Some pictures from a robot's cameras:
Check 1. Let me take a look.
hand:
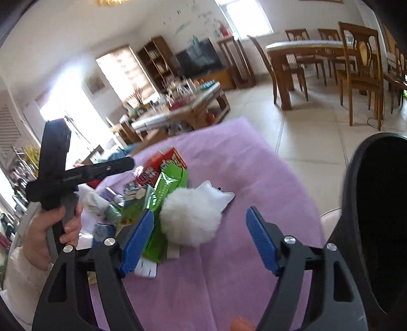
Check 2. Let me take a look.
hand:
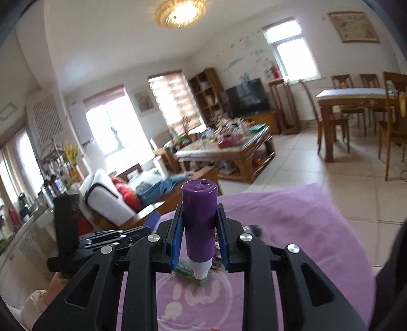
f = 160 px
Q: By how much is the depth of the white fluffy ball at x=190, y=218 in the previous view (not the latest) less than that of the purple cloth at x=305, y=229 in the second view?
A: 0.07 m
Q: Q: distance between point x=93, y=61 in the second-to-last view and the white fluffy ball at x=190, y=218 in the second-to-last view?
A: 4.65 m
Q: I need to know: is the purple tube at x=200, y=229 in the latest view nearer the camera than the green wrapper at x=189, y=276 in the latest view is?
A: Yep
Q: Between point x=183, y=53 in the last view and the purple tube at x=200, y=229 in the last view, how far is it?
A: 5.06 m
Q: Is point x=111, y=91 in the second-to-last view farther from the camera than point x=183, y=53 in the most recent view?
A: Nope
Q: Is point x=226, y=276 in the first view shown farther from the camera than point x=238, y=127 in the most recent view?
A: Nope
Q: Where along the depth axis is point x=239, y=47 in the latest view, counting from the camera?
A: 2.94 m
